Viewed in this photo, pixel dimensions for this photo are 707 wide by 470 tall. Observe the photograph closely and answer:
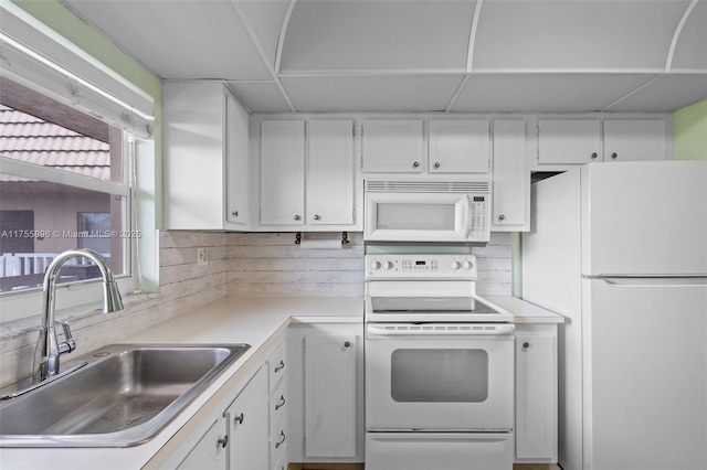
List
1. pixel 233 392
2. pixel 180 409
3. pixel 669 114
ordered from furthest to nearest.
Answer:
1. pixel 669 114
2. pixel 233 392
3. pixel 180 409

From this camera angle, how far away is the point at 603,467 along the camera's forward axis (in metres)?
1.80

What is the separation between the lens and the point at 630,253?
1.78 meters

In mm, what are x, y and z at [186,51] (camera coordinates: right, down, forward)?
(-723, -794, 1630)

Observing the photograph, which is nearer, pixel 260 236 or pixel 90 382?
pixel 90 382

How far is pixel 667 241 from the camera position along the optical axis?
1763mm

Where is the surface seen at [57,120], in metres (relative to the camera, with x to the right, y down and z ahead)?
(-1.08, -0.42, 1.38)

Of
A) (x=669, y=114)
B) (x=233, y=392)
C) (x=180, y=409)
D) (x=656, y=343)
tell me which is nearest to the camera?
(x=180, y=409)

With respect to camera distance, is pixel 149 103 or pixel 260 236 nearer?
pixel 149 103

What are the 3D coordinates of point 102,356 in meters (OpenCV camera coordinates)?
(-0.87, 0.42, 1.31)

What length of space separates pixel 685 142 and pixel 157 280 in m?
3.05

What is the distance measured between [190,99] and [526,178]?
1969mm

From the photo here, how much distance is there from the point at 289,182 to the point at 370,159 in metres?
0.52

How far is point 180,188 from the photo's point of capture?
192 cm

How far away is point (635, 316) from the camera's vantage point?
5.85 feet

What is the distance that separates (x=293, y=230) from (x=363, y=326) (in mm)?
767

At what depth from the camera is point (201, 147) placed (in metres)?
1.92

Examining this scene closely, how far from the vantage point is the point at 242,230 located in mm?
2207

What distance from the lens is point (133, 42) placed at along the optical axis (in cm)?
156

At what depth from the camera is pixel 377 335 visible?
1952 millimetres

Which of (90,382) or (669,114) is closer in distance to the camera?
(90,382)

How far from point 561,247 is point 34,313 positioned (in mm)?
2343

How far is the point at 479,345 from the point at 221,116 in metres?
1.77
